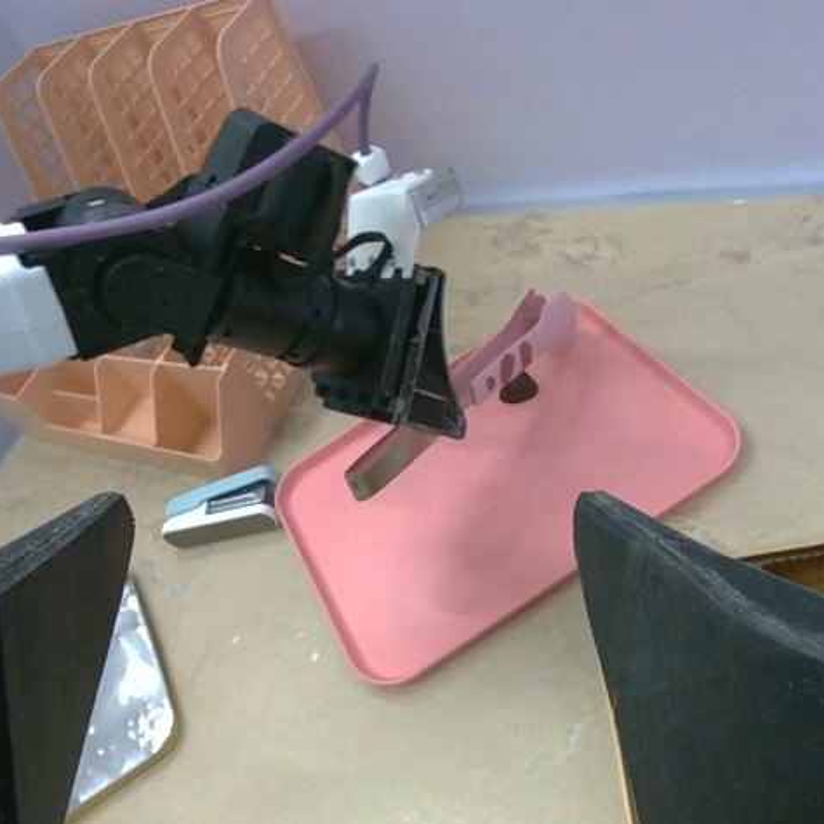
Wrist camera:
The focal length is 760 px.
Which sits closer to the frame's left border: the stapler at (223, 511) or the tweezers at (536, 334)?
Answer: The stapler.
From the camera's view, is the claim 'the stapler at (223, 511) is not right of the tweezers at (536, 334)' mistaken?
Answer: No.
